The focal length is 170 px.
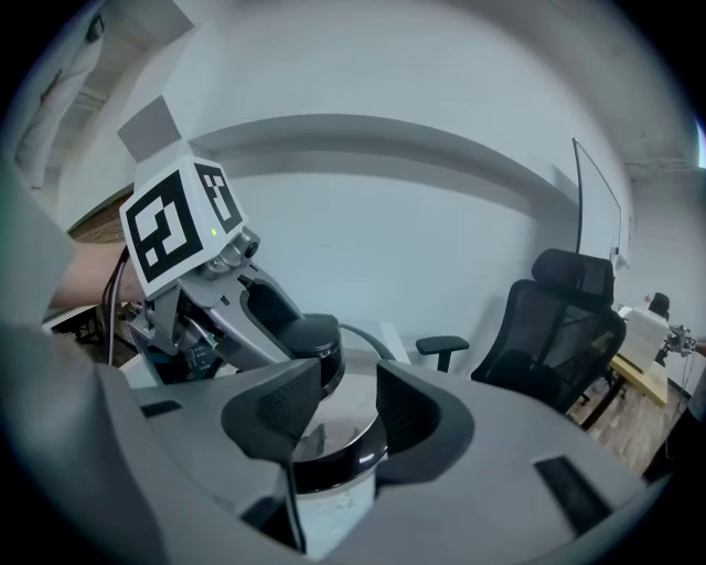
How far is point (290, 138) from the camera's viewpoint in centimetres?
53.1

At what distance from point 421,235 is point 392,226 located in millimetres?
132

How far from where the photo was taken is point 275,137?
1.663ft

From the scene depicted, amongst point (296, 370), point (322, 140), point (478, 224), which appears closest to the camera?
point (296, 370)

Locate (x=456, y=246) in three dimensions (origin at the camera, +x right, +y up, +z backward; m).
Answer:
(0.456, 0.140, -0.661)

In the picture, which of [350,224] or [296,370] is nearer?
[296,370]

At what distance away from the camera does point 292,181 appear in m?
0.584

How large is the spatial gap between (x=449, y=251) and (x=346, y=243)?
0.446 metres

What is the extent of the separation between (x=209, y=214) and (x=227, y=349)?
0.303 ft

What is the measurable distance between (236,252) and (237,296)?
0.038 m

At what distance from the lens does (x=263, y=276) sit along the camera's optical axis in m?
0.172

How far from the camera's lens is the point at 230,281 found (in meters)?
0.118

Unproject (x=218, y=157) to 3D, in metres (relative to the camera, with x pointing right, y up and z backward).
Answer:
(-0.607, 0.549, -0.532)

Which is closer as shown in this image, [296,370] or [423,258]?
[296,370]

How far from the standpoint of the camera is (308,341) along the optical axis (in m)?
0.143

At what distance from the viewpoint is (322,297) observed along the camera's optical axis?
2.280ft

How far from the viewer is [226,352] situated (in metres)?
0.099

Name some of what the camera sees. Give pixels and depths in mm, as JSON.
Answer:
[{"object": "knob", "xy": [318, 332], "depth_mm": 158}]
